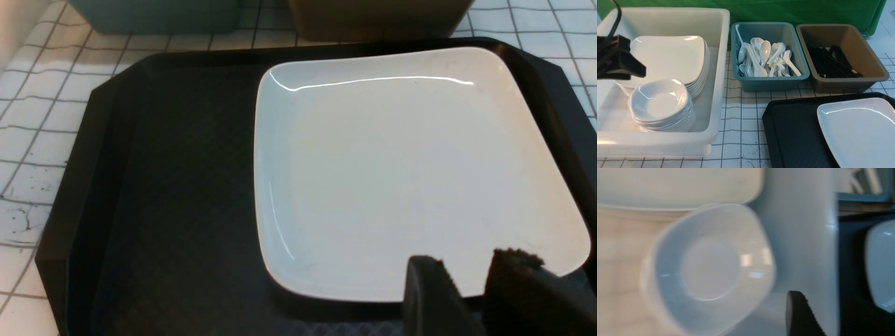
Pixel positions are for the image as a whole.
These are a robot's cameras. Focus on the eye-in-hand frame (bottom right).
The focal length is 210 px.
- The small white dish at (x=708, y=271) closer than point (x=796, y=218)? Answer yes or no.
= yes
- How far back from the lens is point (x=886, y=266) in mm? A rough figure will do. Digits only.
= 559
- Estimate how far from the lens point (x=647, y=238) is. [mm] A rough figure will do. Digits only.
= 281
- Which is closer: point (x=871, y=266), point (x=752, y=281)?
= point (x=752, y=281)
